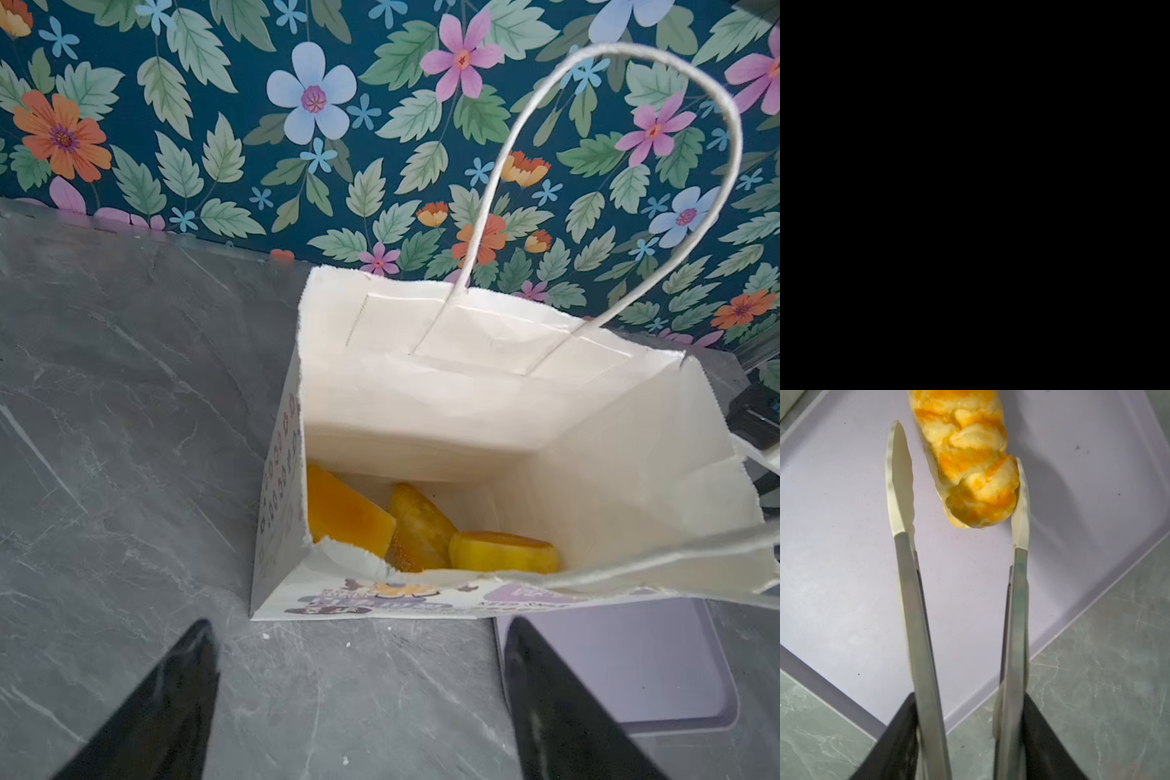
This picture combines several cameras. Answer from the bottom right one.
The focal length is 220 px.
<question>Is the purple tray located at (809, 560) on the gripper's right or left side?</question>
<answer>Left, judging by the image.</answer>
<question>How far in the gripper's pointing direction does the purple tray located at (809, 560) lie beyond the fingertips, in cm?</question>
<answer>About 11 centimetres, forward only.</answer>
